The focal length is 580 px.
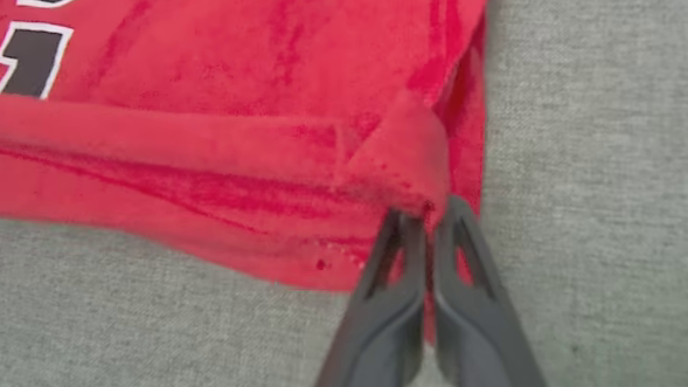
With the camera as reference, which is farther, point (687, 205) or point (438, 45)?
point (438, 45)

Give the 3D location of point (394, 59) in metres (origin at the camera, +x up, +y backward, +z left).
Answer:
(0.038, -0.158, -0.014)

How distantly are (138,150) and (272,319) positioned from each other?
60 mm

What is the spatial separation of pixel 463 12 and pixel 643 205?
0.070m

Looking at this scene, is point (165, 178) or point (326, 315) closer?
point (326, 315)

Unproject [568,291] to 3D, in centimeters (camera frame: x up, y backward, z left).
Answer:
(-2.3, -12.9, -5.2)

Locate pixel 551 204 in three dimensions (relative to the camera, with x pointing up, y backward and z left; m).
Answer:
(-0.003, -0.135, -0.051)

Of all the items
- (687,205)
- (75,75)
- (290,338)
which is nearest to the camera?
(687,205)

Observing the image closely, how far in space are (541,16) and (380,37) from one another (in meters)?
0.045

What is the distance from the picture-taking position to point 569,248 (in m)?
0.131

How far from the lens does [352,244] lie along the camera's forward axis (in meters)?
0.144

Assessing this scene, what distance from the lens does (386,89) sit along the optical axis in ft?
0.505

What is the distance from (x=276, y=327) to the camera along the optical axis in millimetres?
149

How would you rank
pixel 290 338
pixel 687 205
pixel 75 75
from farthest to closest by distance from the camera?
1. pixel 75 75
2. pixel 290 338
3. pixel 687 205

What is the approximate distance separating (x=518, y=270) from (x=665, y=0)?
83mm

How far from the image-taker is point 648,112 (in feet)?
0.438

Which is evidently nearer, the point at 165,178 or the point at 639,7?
the point at 639,7

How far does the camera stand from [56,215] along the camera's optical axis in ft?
0.597

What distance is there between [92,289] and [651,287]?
5.78 inches

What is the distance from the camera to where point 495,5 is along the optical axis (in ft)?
0.508

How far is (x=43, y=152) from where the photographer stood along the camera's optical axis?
7.25 inches

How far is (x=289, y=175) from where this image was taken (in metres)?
0.147

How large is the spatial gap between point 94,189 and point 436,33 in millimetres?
109
